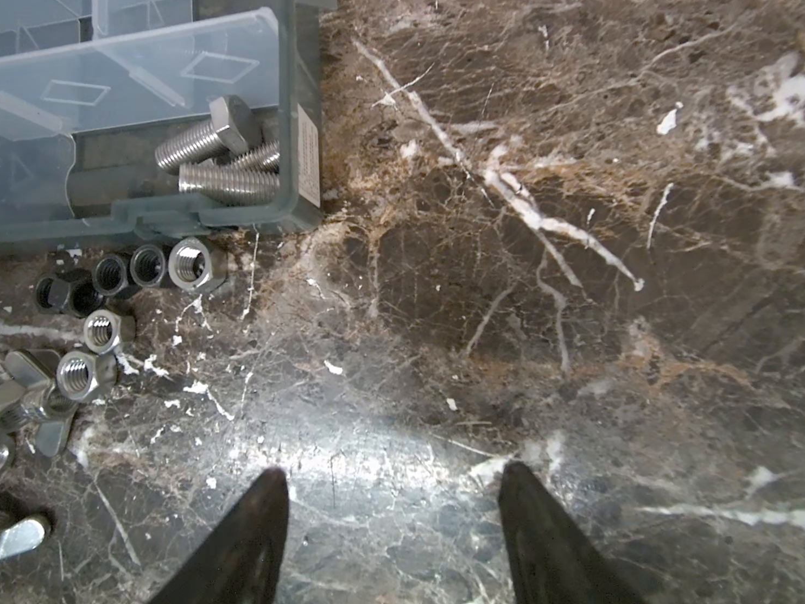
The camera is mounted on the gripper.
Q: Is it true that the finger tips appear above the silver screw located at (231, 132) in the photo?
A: nope
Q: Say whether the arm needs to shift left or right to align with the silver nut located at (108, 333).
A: left
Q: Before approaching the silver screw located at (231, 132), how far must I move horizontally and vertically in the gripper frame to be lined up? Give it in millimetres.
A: 71 mm left, 67 mm up
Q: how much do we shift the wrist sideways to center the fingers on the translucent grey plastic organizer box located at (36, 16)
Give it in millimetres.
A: 197 mm left
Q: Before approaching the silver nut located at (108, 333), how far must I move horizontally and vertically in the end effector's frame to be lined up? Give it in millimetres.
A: 152 mm left, 26 mm down
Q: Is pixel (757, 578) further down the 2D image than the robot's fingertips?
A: yep
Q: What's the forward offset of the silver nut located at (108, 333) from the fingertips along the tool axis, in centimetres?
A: 10.2 cm
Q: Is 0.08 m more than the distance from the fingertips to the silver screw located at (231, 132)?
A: nope
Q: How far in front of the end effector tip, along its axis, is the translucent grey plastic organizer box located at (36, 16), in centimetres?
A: 18.2 cm
